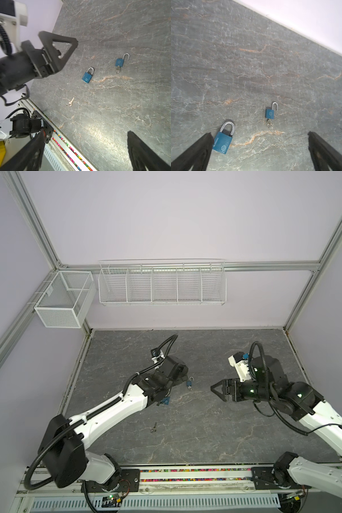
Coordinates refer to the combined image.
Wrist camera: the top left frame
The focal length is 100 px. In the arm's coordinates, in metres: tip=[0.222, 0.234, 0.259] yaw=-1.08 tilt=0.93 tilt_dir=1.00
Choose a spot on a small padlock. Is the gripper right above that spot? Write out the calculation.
Small padlock: pixel (120, 61)
Spot straight below the gripper: (129, 121)
Gap right in the image ≈ -0.005 m
Gap up in the image ≈ 0.188 m
Image right, in the arm's axes = (cos(yaw), sin(yaw)) = (cos(-1.08), sin(-1.08)) = (0.471, -0.882)
Image up, in the arm's axes = (-sin(yaw), cos(yaw)) = (0.882, 0.471)
Move = gap right × image right + gap up × image up = -0.005 × (0.471, -0.882) + 0.188 × (0.882, 0.471) = (0.163, 0.093) m
Goal = tip + move = (0.222, 0.234) + (0.163, 0.093) = (0.385, 0.327) m
Length of the move = √(0.163² + 0.093²) = 0.188 m
Lined up (within 0.02 m)? 0.188 ≥ 0.02, so no
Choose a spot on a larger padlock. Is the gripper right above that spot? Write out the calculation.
Larger padlock: pixel (87, 77)
Spot straight below the gripper: (129, 121)
Gap right in the image ≈ -0.141 m
Gap up in the image ≈ 0.161 m
Image right, in the arm's axes = (cos(yaw), sin(yaw)) = (cos(-1.08), sin(-1.08)) = (0.471, -0.882)
Image up, in the arm's axes = (-sin(yaw), cos(yaw)) = (0.882, 0.471)
Move = gap right × image right + gap up × image up = -0.141 × (0.471, -0.882) + 0.161 × (0.882, 0.471) = (0.076, 0.200) m
Goal = tip + move = (0.222, 0.234) + (0.076, 0.200) = (0.298, 0.434) m
Length of the move = √(0.076² + 0.200²) = 0.214 m
Lined up (within 0.02 m)? 0.214 ≥ 0.02, so no
